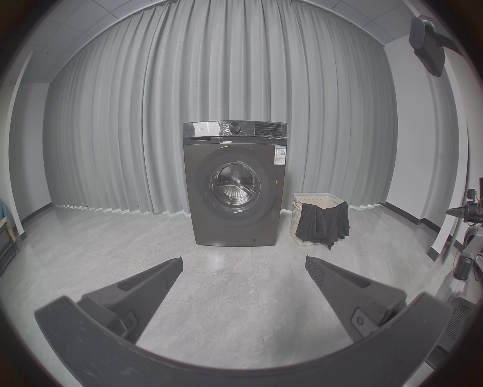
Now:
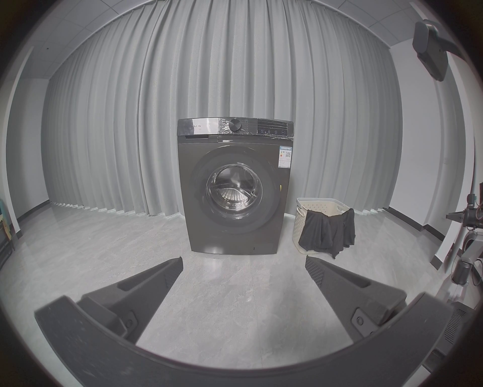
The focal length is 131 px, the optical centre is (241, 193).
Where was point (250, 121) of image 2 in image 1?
[248, 124]
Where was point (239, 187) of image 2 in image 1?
[239, 184]
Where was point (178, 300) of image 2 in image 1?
[185, 288]
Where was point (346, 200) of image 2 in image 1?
[342, 195]
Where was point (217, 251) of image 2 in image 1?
[220, 244]
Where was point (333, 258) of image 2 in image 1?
[329, 248]
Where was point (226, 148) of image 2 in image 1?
[227, 148]
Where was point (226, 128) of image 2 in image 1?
[227, 130]
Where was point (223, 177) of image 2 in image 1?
[224, 175]
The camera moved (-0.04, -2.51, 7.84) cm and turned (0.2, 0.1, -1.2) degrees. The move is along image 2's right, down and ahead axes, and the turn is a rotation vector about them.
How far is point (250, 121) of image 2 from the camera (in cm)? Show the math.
Same point in image 1: (248, 124)
Lens distortion: too large to triangulate
Depth by eye ≈ 58.9 cm
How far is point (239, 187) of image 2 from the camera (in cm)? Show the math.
Same point in image 1: (239, 184)
Lens distortion: small
With the camera's turn undone = (239, 184) rotated by (-0.2, -0.1, 1.2) degrees = (239, 184)
Parallax in y = 184 − 187 = -3 px, too small to triangulate
Depth by eye ≈ 73.8 cm
